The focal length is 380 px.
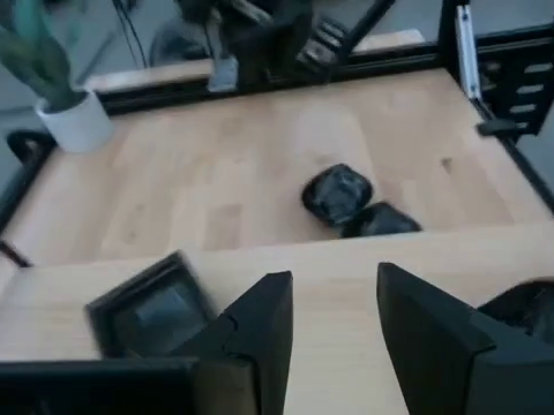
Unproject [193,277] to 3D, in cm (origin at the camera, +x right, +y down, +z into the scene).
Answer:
(-5.1, 4.3, 23.1)

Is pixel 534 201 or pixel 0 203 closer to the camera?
pixel 534 201

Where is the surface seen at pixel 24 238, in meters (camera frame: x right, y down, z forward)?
(-0.353, 0.043, 0.538)

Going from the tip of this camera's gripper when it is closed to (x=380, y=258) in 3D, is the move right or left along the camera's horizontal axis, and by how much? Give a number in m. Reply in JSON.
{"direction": "right", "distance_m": 0.055}

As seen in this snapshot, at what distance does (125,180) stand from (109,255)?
148 mm

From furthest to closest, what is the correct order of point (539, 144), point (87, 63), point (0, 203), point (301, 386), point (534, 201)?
point (87, 63), point (539, 144), point (0, 203), point (534, 201), point (301, 386)

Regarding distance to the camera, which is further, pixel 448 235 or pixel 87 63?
pixel 87 63

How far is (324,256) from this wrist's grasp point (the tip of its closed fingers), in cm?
15.2

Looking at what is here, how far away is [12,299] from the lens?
0.274 metres

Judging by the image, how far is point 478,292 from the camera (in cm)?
22.4

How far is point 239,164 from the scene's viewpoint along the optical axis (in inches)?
22.86

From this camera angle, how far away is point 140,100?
735mm

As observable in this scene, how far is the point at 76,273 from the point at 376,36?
2.493ft

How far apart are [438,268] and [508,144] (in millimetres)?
382

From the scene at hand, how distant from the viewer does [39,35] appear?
554mm

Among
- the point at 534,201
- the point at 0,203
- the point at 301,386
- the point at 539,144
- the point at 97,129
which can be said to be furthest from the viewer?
the point at 539,144

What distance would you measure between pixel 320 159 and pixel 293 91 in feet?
0.690

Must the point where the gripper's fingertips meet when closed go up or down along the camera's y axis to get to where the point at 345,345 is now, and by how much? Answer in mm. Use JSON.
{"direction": "down", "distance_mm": 60}

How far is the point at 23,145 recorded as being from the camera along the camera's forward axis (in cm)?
68.2

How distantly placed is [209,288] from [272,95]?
20.81 inches

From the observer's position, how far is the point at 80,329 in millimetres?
248

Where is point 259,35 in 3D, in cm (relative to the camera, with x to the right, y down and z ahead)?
(-1.4, -13.9, 30.1)

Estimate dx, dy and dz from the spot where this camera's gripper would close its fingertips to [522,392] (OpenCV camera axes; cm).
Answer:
(1.5, 0.3, -6.4)

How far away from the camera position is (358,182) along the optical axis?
1.565 feet

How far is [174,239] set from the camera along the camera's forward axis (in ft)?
1.618

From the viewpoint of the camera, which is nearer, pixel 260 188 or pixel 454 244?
pixel 454 244

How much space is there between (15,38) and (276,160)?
15.65 inches
